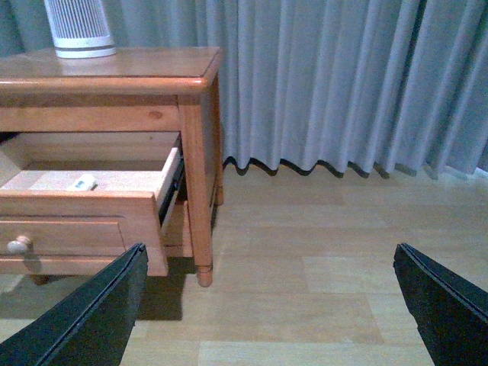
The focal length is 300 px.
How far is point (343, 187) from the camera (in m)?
1.17
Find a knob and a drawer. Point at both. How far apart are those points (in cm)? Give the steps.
Knob: pixel (19, 245), depth ≈ 39.3 cm
Drawer: pixel (27, 213), depth ≈ 38.2 cm
Difference across the image ≈ 4.7 cm
Depth difference = 39.3 - 38.2 = 1.1 cm
Total distance = sqrt(difference across the image^2 + depth difference^2) = sqrt(4.7^2 + 1.1^2) = 4.8 cm
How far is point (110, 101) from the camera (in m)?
0.50
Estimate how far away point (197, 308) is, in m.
0.70
